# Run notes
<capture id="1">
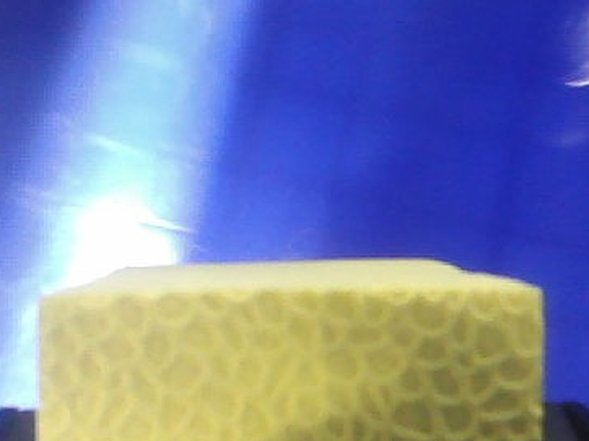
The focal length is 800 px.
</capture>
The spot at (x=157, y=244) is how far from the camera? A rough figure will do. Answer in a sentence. The depth of the spot at (x=157, y=244) is 26 cm.
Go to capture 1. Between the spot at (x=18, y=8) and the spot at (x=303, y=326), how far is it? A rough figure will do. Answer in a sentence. The distance separating the spot at (x=303, y=326) and the spot at (x=18, y=8) is roughly 24 cm.
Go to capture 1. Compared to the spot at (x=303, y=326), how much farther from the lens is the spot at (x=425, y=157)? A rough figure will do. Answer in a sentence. Seen from the camera, the spot at (x=425, y=157) lies further off than the spot at (x=303, y=326) by about 18 cm.
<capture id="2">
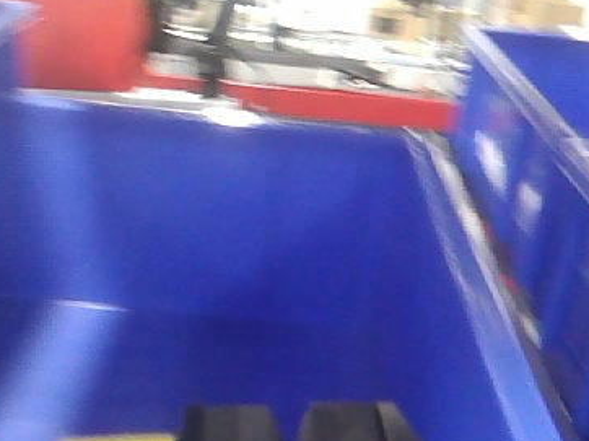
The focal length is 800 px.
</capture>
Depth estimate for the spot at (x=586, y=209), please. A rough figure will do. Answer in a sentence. The distance from the camera to the spot at (x=586, y=209) is 58 cm.
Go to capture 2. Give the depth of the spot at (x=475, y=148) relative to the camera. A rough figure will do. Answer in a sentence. Looking through the camera, the spot at (x=475, y=148) is about 96 cm away.
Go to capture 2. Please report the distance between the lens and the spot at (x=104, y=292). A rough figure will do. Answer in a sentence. In camera coordinates, the spot at (x=104, y=292) has a depth of 65 cm.
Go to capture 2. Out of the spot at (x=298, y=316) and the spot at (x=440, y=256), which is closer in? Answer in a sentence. Of the spot at (x=298, y=316) and the spot at (x=440, y=256), the camera is closer to the spot at (x=440, y=256).
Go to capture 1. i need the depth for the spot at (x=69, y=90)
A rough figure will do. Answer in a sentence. Measured from the camera, the spot at (x=69, y=90) is 28 cm away.
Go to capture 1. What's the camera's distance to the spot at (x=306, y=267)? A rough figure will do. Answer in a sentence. Relative to the camera, the spot at (x=306, y=267) sits at a depth of 10 cm.
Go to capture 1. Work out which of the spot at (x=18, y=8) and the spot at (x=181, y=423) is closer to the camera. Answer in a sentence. Depth-wise, of the spot at (x=18, y=8) and the spot at (x=181, y=423), the nearer is the spot at (x=181, y=423).
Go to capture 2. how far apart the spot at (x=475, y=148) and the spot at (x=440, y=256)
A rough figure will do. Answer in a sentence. The segment joining the spot at (x=475, y=148) and the spot at (x=440, y=256) has a length of 54 cm.
